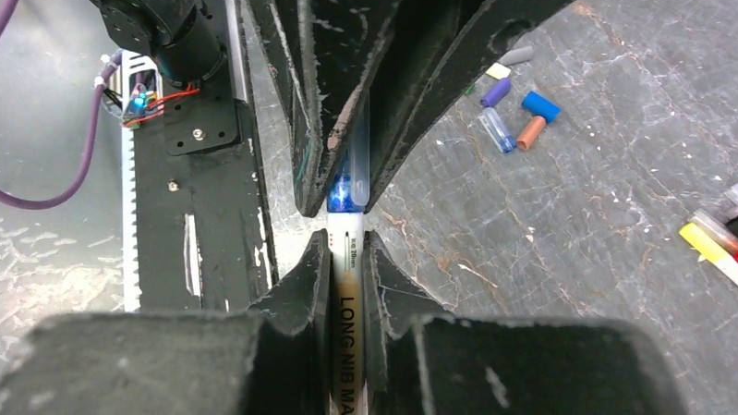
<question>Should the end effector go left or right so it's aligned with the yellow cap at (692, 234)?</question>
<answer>Right.</answer>
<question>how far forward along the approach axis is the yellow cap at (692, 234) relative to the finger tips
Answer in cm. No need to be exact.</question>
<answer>Around 9 cm.</answer>
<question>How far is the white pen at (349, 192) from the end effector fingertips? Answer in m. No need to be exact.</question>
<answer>Around 0.04 m.</answer>
